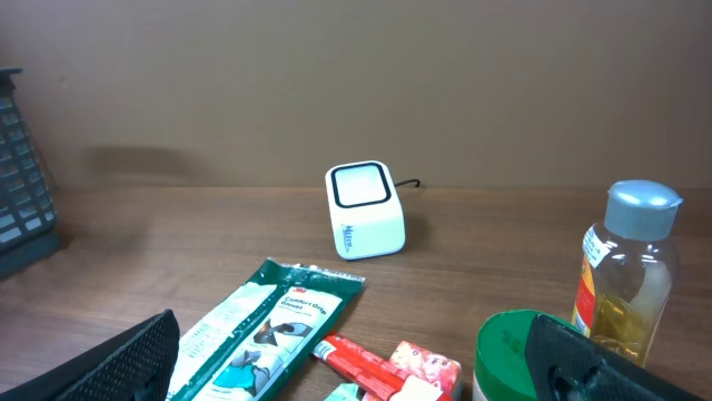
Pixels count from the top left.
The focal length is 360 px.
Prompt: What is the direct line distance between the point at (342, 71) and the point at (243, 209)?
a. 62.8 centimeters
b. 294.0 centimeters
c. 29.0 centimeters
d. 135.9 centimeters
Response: c. 29.0 centimeters

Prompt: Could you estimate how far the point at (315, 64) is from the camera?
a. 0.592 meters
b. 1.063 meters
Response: a. 0.592 meters

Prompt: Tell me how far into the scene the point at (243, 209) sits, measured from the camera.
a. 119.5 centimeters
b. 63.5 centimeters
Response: b. 63.5 centimeters

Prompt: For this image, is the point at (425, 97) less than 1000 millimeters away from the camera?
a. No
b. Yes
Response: b. Yes

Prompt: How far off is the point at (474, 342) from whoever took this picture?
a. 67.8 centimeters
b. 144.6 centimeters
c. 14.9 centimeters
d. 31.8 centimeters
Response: d. 31.8 centimeters

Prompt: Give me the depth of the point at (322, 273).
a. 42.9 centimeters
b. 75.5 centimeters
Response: a. 42.9 centimeters

